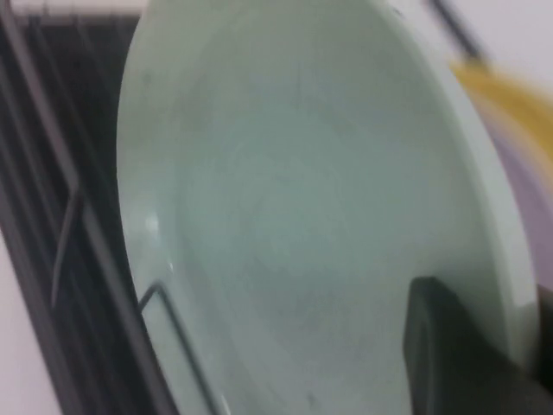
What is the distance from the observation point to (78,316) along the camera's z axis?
280 millimetres

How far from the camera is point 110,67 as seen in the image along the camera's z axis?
1.294ft

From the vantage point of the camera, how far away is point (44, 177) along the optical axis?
298 mm

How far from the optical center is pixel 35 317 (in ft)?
0.949

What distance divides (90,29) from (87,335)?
25.3cm

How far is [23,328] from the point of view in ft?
0.958

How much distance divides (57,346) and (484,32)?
1.640 feet

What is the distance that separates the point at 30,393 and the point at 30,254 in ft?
0.243

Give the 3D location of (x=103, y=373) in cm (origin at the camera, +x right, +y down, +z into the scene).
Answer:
(-8.6, 8.3, 27.1)

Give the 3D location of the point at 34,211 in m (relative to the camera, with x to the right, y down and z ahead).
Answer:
(-0.132, -0.001, 0.296)

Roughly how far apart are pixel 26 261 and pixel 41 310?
2.9 centimetres

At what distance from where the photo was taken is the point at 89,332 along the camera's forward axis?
0.911 feet

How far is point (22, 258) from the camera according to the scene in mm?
295

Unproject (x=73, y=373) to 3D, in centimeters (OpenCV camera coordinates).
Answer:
(-10.1, 8.2, 27.1)

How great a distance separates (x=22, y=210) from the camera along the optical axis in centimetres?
29.9

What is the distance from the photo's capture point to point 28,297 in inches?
11.53
